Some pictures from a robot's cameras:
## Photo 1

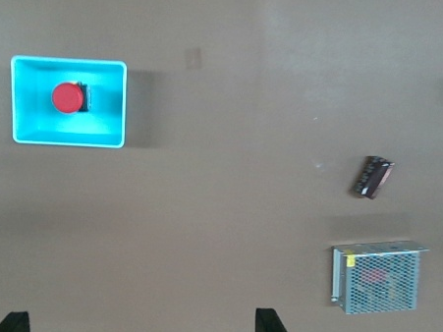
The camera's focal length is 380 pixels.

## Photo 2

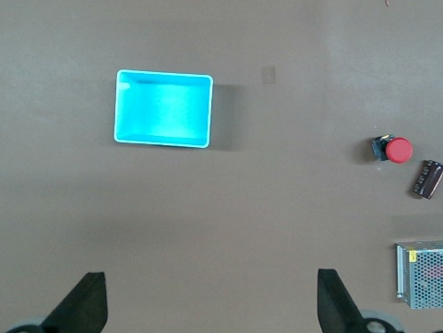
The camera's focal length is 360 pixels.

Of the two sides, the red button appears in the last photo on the right.
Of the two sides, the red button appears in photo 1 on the left.
